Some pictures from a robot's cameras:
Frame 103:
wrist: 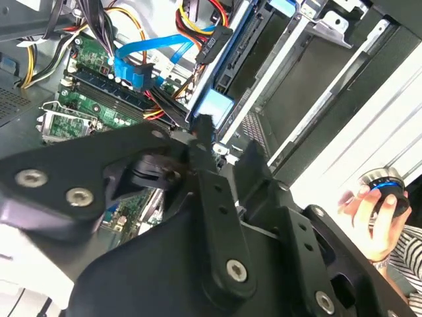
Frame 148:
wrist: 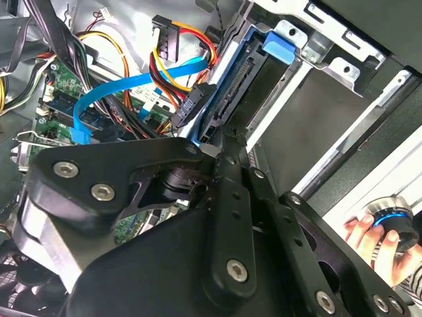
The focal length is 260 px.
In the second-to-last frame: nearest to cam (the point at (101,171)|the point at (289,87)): The point at (101,171)
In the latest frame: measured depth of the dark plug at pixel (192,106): 111 mm
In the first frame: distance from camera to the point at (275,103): 325 mm
